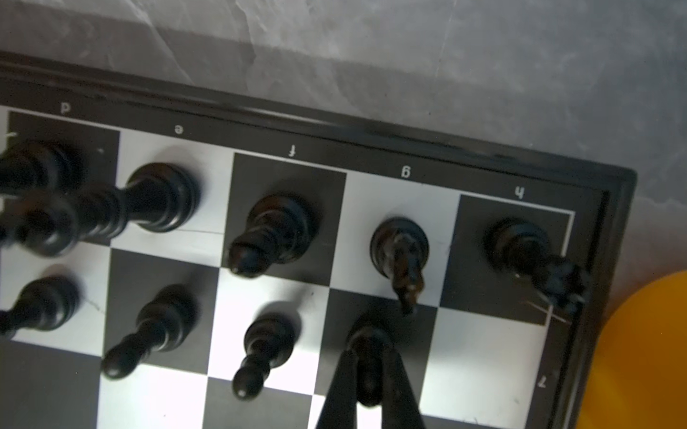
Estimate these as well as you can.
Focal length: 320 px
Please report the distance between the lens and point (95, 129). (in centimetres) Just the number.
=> 10.4
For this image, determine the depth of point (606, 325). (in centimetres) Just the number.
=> 11.4
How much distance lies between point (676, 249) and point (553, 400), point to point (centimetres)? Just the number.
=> 7.2
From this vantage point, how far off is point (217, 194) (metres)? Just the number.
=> 0.104
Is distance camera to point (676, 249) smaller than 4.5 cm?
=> Nope.
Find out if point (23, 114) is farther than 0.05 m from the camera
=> Yep.
